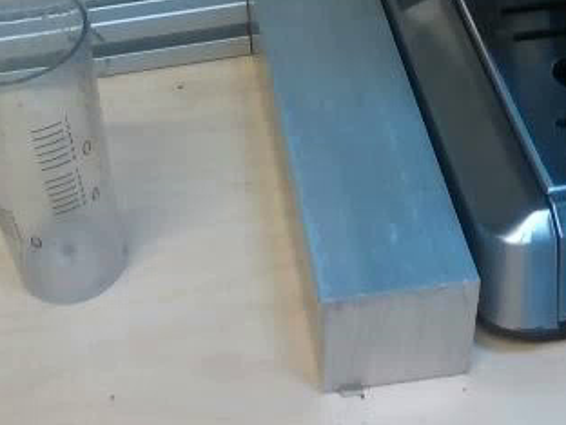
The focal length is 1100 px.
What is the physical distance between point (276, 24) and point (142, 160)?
80 mm

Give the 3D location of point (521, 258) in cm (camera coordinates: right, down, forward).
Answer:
(7.4, 1.4, 34.9)

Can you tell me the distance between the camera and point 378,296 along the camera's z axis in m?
0.338

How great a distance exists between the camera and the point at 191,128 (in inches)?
18.17

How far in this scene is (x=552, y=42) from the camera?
0.404m

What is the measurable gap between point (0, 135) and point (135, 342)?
95 millimetres

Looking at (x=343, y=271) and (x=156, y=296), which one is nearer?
(x=343, y=271)

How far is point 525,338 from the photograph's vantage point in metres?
0.383

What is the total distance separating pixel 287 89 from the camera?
0.401m

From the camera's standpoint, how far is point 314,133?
0.385 meters

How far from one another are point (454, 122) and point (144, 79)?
0.160m

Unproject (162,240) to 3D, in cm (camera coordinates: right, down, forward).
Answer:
(-4.6, 1.1, 42.1)

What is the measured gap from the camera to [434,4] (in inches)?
16.85

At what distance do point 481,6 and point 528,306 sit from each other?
12.3 centimetres

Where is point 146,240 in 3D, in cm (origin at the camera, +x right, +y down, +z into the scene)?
(-5.3, 1.1, 42.1)

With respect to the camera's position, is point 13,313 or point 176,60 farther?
point 176,60

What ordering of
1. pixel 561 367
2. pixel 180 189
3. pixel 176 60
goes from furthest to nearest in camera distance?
pixel 176 60 > pixel 180 189 > pixel 561 367

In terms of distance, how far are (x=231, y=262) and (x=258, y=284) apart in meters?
0.015

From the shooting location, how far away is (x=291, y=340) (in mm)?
387

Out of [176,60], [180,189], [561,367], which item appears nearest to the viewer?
[561,367]

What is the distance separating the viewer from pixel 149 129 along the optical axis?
462 mm

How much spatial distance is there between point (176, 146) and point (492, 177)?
5.77 inches

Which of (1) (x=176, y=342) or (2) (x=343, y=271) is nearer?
(2) (x=343, y=271)
